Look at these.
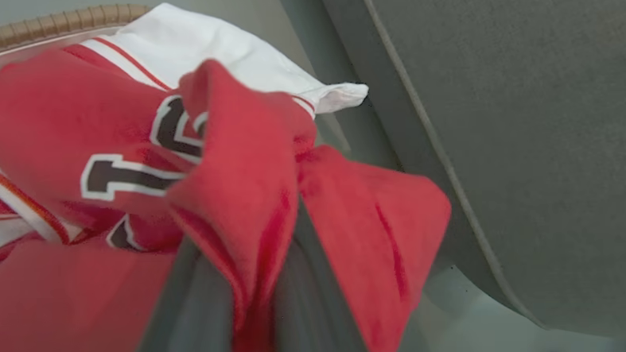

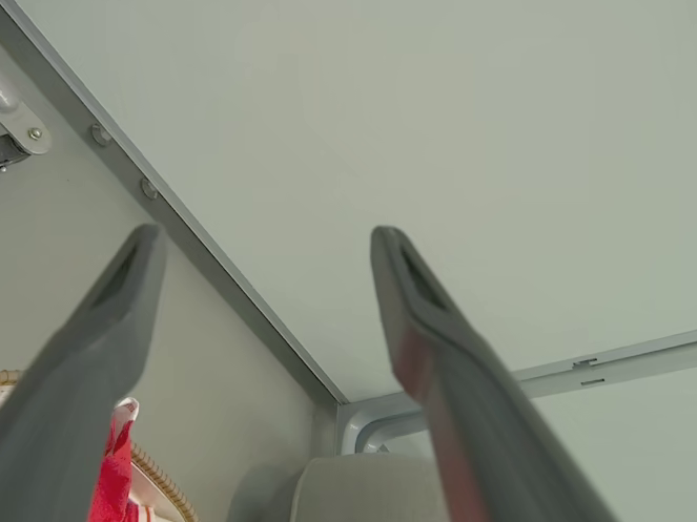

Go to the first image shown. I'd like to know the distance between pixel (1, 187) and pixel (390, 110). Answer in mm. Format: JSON {"estimate_mm": 350}
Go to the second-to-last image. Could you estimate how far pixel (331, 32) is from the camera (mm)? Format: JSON {"estimate_mm": 479}
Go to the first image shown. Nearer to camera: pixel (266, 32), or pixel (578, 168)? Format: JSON {"estimate": "pixel (578, 168)"}
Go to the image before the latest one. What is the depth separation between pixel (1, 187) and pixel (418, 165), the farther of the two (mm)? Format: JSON {"estimate_mm": 285}
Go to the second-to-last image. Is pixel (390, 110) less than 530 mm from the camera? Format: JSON {"estimate": true}
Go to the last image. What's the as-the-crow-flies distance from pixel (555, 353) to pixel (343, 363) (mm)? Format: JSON {"estimate_mm": 333}
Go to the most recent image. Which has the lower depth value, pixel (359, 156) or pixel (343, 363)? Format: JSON {"estimate": "pixel (359, 156)"}
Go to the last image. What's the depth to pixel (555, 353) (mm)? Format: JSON {"estimate_mm": 881}
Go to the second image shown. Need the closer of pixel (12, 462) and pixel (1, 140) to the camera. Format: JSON {"estimate": "pixel (12, 462)"}
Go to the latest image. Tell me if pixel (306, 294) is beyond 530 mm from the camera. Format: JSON {"estimate": true}
